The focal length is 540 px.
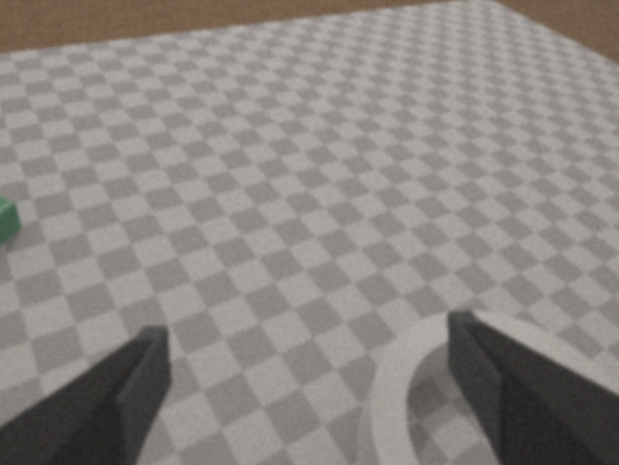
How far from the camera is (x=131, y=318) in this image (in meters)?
0.23

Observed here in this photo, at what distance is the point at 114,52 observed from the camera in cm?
39.0

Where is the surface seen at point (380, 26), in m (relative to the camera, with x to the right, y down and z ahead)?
(0.067, -0.195, 0.493)

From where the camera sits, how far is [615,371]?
0.25 metres

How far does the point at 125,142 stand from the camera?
315 millimetres

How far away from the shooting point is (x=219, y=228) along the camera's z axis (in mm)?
275

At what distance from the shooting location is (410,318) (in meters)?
0.25

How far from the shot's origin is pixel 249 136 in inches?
13.23

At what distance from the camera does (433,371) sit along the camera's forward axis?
23.0cm

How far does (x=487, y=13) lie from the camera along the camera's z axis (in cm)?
55.9
